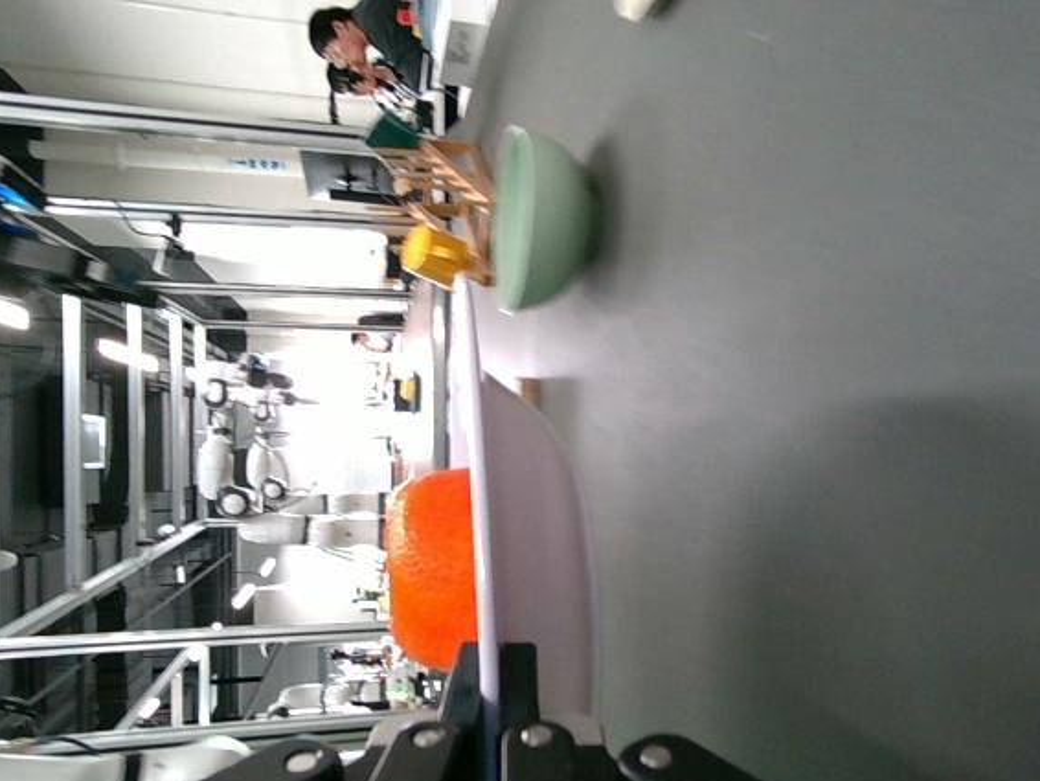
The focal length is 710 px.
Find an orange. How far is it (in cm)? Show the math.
Location: (429, 568)
Endpoints: (427, 475), (434, 670)
Size in pixels = sqrt((434 - 427)**2 + (670 - 475)**2) = 195 px
Actual size ~ 5.8 cm
Depth = focal length * actual size / size in pixels = 710 * 5.8 / 195 = 21.1 cm
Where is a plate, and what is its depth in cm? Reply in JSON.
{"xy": [537, 535], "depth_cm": 17.2}
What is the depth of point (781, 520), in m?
0.273
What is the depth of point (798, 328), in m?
0.265
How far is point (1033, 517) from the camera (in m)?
0.168
